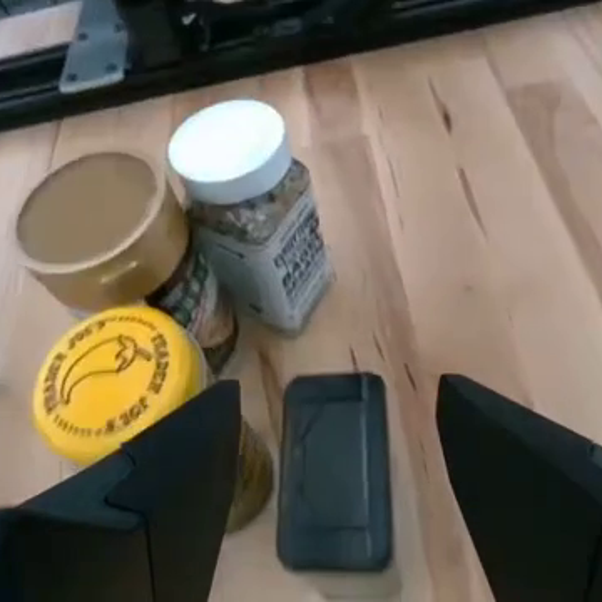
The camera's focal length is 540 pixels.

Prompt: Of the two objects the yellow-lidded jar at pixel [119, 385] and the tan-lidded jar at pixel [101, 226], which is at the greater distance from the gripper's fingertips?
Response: tan-lidded jar

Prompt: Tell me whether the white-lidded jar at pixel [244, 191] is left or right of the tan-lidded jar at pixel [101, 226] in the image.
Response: right

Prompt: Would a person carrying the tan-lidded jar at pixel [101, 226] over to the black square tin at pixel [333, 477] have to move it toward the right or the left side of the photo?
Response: right

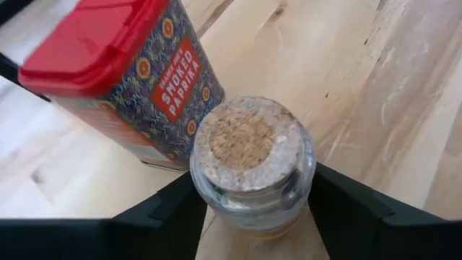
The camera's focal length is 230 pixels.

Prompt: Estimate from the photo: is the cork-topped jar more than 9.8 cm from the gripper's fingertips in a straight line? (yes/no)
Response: No

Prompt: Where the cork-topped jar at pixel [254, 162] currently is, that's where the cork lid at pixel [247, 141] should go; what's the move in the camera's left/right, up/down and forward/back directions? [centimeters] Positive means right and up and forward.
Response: (0.2, -0.6, -0.3)

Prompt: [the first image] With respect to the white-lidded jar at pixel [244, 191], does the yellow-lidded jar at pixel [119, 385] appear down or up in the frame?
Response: down

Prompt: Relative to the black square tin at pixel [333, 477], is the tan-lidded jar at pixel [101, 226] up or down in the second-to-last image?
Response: up

